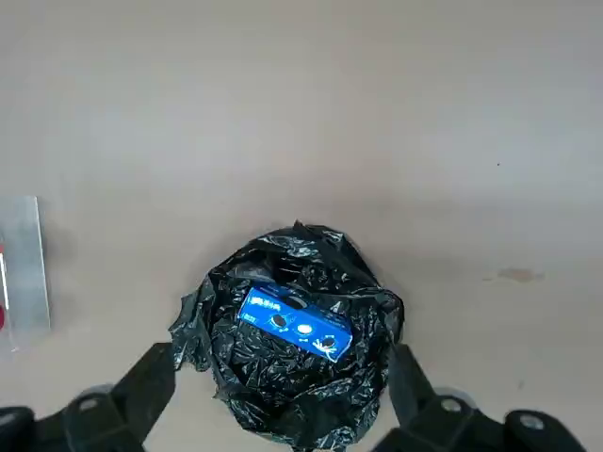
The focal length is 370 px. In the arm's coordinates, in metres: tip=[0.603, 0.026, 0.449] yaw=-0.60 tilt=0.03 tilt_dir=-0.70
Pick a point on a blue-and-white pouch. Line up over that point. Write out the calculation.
Blue-and-white pouch: pixel (296, 322)
Where the gripper would land: (293, 230)
Gap right in the image ≈ 0.001 m
Gap up in the image ≈ -0.142 m
Image right, in the arm's axes = (cos(yaw), sin(yaw)) = (cos(-0.60), sin(-0.60)) = (0.825, -0.565)
Image up, in the arm's axes = (-sin(yaw), cos(yaw)) = (0.565, 0.825)
Move = gap right × image right + gap up × image up = 0.001 × (0.825, -0.565) + (-0.142) × (0.565, 0.825) = (-0.079, -0.118) m
Target = tip + move = (0.603, 0.026) + (-0.079, -0.118) = (0.524, -0.092) m
Length of the move = √((-0.079)² + (-0.118)²) = 0.142 m
Lined up already (within 0.02 m)? 0.142 ≥ 0.02, so no
